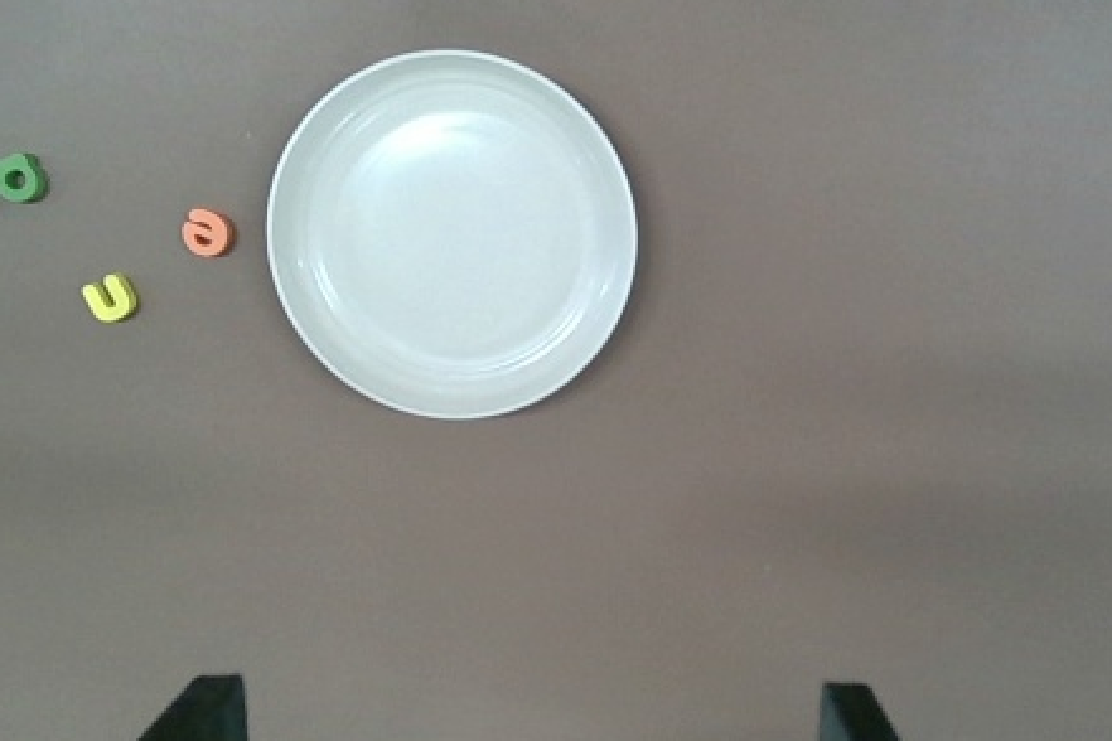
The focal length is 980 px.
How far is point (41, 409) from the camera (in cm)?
57.1
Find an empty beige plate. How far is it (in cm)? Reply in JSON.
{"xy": [452, 233], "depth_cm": 54.5}
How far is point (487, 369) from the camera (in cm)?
55.9
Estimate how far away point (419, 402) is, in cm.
55.5
